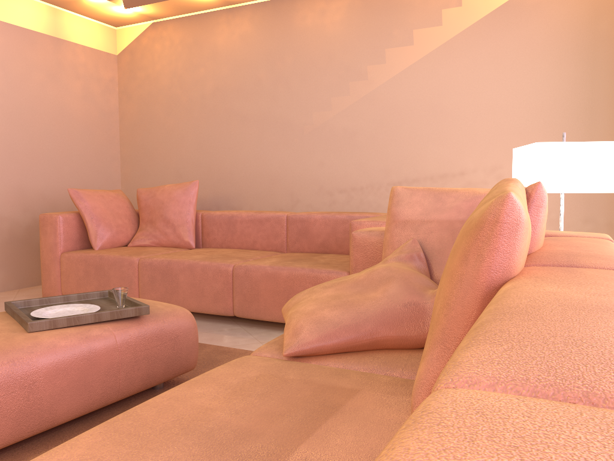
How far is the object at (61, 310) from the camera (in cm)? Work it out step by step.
Edges: (30, 315), (98, 305)
Real span: about 25.6 cm
Apparent span = sqrt((98 - 30)^2 + (315 - 305)^2) = 69 px
Focal length: about 530 px
Depth = focal length * real span / apparent span = 530 * 25.6 / 69 = 196.6 cm
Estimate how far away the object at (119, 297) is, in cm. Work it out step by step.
Edges: (120, 287), (120, 308)
Real span: about 8.1 cm
Apparent span = 308 - 287 = 21 px
Depth = focal length * real span / apparent span = 530 * 8.1 / 21 = 204.4 cm
